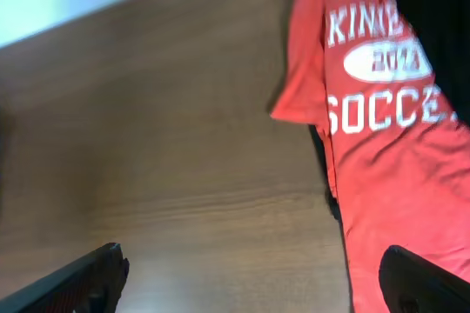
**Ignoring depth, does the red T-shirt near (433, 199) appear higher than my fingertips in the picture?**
yes

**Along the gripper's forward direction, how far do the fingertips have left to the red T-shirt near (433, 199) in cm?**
23.4

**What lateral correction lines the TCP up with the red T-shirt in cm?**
23.2 to the right

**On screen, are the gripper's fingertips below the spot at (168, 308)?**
no

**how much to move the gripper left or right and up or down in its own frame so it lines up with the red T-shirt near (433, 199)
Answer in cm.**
23.2 to the right / 13.0 down

